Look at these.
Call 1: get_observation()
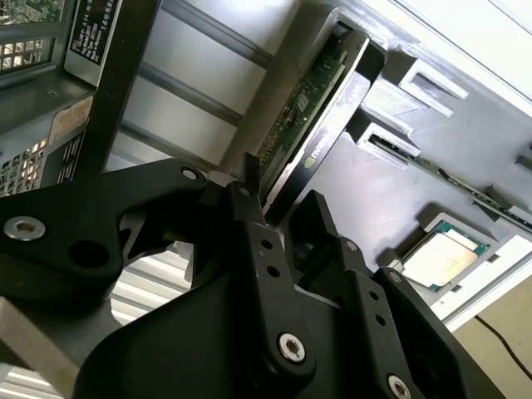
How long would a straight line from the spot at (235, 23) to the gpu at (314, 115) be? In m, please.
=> 0.091 m.
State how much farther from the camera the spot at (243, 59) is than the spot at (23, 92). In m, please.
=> 0.049 m.
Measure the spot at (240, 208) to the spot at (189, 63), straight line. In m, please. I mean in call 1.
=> 0.122 m.
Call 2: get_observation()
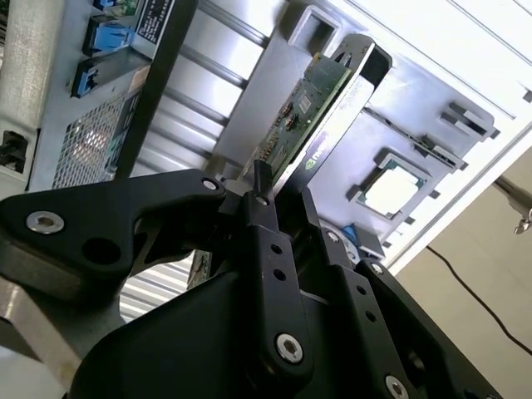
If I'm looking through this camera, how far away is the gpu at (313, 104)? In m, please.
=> 0.136 m.
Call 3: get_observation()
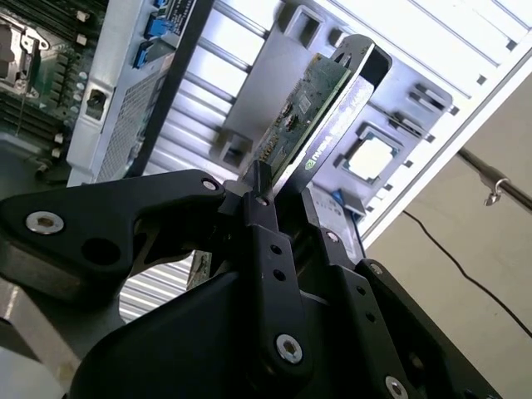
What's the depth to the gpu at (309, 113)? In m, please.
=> 0.142 m.
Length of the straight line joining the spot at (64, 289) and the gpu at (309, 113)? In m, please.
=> 0.112 m.
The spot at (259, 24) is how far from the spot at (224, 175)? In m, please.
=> 0.182 m.
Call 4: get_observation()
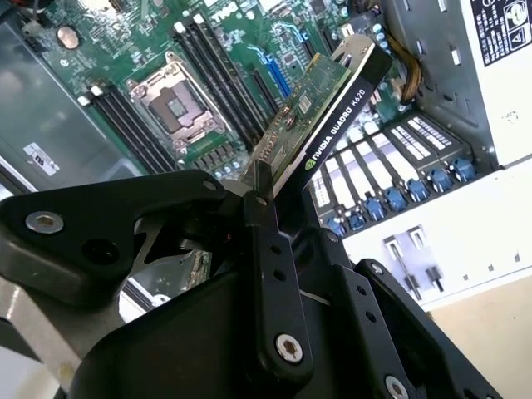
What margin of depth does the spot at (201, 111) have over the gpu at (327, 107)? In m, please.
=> 0.244 m.
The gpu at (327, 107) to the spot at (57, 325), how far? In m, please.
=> 0.110 m.
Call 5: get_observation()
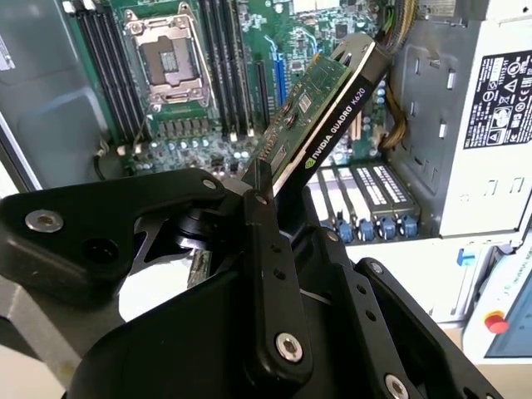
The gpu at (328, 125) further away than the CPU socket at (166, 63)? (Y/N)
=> N.
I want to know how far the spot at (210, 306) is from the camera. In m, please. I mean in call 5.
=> 0.074 m.
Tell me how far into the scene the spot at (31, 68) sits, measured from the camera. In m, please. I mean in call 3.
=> 0.338 m.
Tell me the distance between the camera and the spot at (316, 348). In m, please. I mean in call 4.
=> 0.075 m.
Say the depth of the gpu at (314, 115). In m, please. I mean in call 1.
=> 0.123 m.
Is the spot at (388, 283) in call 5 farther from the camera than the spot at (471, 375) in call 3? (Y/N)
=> Y.
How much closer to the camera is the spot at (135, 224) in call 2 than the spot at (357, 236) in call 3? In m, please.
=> 0.297 m.
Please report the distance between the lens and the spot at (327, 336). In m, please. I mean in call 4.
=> 0.079 m.
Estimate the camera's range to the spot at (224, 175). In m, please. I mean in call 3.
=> 0.430 m.
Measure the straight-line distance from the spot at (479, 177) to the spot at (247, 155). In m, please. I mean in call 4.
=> 0.241 m.
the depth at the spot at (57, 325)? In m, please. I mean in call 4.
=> 0.061 m.
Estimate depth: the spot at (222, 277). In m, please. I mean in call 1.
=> 0.079 m.
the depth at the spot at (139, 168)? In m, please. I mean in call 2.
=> 0.337 m.
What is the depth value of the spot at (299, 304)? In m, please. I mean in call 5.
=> 0.077 m.
